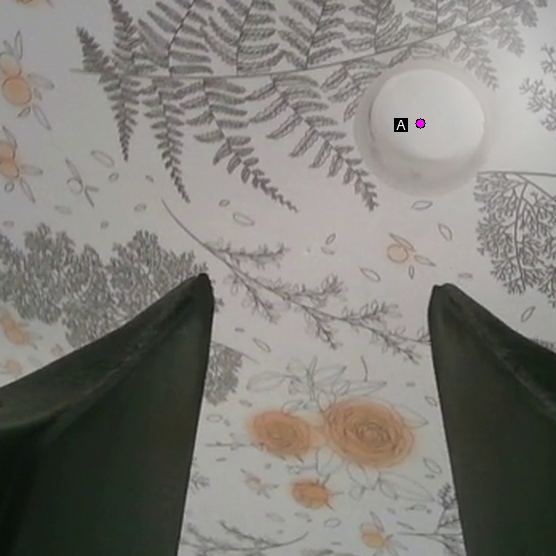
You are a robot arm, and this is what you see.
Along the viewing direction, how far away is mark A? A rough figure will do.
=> approximately 20 centimeters
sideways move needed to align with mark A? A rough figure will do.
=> right by 3 centimeters
